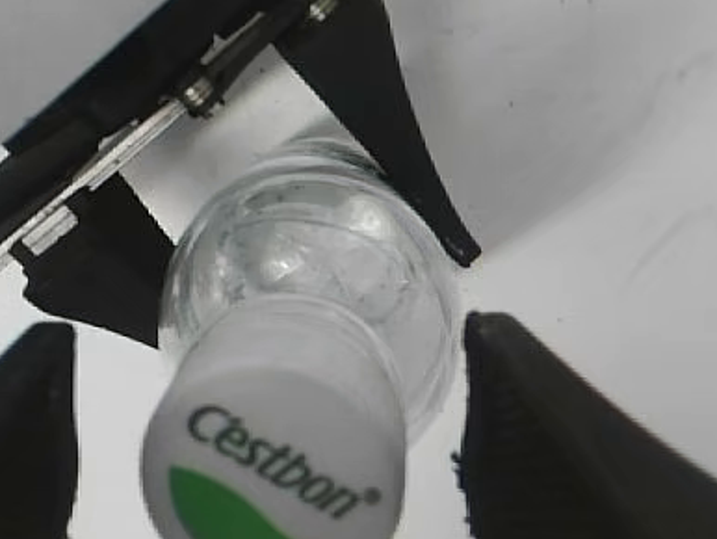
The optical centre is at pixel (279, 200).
Query: Using the camera axes x right, y down, z forward, what are the x, y, z coordinates of the bottle in cm?
Result: [0.4, 1.6, 11.6]
